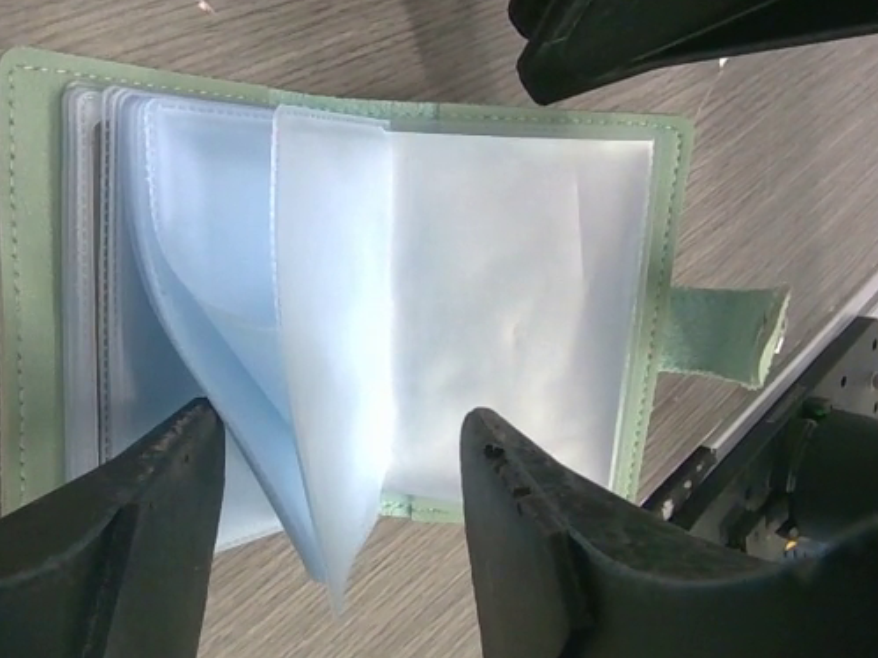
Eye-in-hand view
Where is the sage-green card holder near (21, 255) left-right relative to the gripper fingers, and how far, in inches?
About 2.3 in to the left, I think.

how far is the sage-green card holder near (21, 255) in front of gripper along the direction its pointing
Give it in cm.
Approximately 1.7 cm.

